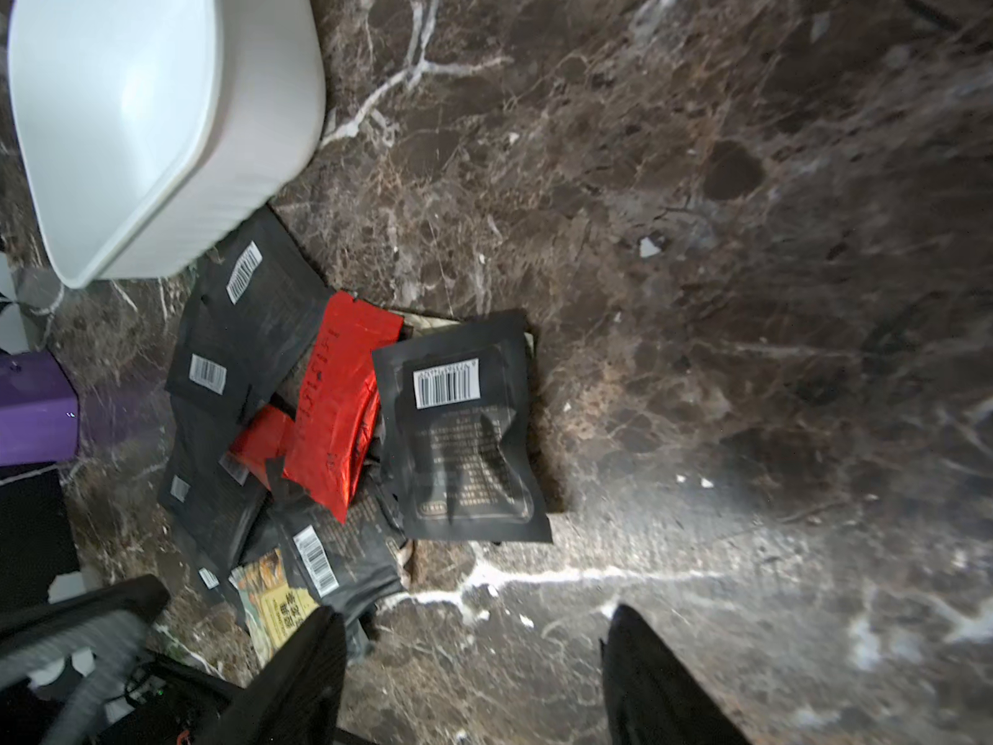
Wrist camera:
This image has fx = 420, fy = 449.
direction to move the labelled sachet at column 458, row 444 to reach the black sachet at column 249, row 284, left or right: left
In order to be centred horizontally, the red sachet at column 339, row 413 would have to be shifted to the right.
In image terms, the vertical direction the red sachet at column 339, row 413 must move to reach the black sachet at column 249, row 284 is up.
In image terms, the vertical direction the labelled sachet at column 458, row 444 must move to reach the black sachet at column 249, row 284 is up.
